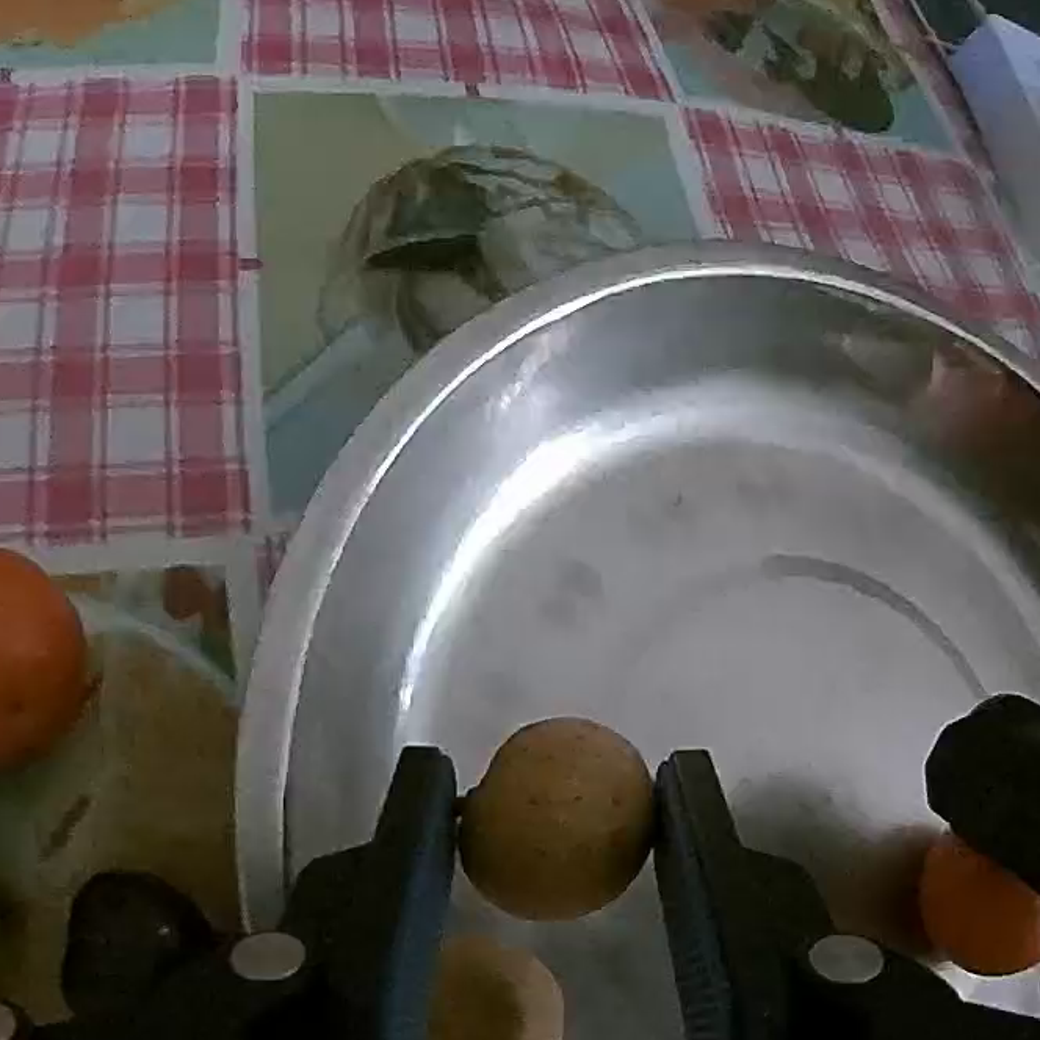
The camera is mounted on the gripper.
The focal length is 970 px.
- the round brown fruit near <556, 823>/the wide steel bowl near <740, 503> farther from lens: the wide steel bowl
- the round brown fruit near <556, 823>_width: 2cm
